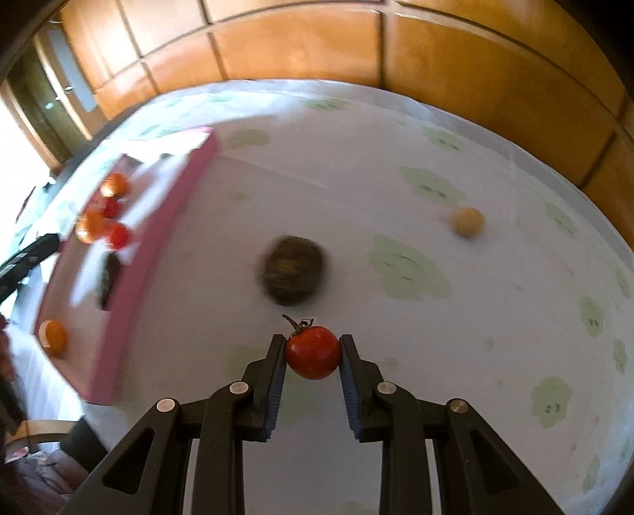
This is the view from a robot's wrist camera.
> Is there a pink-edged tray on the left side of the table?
Yes, a tray with a pink edge is on the left side of the table.
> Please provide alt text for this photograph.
A black gripper is positioned around a small red tomato above a white cloth with green patterns, with a pink-edged tray to the left.
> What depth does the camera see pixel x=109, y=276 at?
Around 145 mm.
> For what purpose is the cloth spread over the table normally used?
Covering and protecting a table.
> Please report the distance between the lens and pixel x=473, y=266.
Around 161 mm.
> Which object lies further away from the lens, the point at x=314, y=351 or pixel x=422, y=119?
Pixel x=422, y=119.
